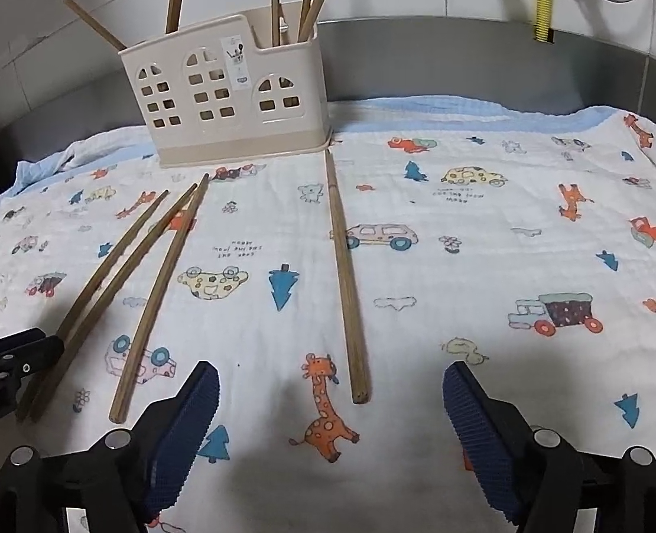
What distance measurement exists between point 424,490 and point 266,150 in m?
0.31

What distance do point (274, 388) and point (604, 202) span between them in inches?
11.21

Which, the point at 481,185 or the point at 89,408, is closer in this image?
the point at 89,408

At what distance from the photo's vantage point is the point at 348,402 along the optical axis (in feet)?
0.51

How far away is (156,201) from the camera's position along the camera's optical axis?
1.009 ft

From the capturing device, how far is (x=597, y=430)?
0.12 metres

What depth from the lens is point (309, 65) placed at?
11.11 inches

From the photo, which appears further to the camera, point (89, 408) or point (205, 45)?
point (205, 45)

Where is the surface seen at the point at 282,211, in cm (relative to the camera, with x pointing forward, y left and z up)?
(26.5, 3.3, 4.0)

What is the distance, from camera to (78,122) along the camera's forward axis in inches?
16.85

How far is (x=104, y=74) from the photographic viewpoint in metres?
0.40

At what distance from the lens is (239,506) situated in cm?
12.3

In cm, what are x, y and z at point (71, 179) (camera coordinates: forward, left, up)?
(41.1, 36.2, 12.4)

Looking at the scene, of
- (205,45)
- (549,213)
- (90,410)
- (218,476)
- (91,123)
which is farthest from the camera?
(91,123)

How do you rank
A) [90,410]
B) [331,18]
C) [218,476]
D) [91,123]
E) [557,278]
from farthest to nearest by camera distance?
[91,123]
[331,18]
[557,278]
[90,410]
[218,476]

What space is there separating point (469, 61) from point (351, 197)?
26.2 centimetres

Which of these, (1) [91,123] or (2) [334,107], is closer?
(2) [334,107]

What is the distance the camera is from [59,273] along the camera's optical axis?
256 millimetres

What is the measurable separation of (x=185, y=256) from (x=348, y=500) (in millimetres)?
192

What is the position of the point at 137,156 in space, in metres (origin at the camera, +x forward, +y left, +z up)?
(0.409, 0.246, 0.143)

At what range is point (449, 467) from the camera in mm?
126

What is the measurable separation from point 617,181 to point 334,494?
34.0 centimetres

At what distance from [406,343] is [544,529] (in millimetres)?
131
